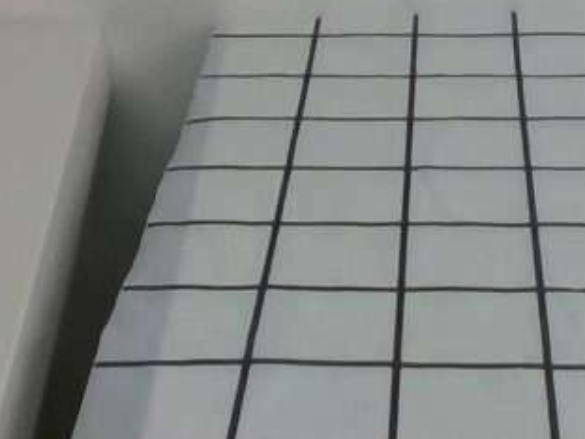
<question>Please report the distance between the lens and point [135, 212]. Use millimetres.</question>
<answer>It's 684 mm away.</answer>
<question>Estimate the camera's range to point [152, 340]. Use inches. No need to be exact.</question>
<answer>Somewhere near 16 in.</answer>
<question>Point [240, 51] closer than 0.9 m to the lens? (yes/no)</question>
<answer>Yes.</answer>
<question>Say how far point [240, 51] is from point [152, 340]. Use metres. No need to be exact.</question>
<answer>Somewhere around 0.23 m.</answer>
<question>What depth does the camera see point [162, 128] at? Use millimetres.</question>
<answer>Around 654 mm.</answer>
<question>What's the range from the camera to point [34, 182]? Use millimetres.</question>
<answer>About 494 mm.</answer>
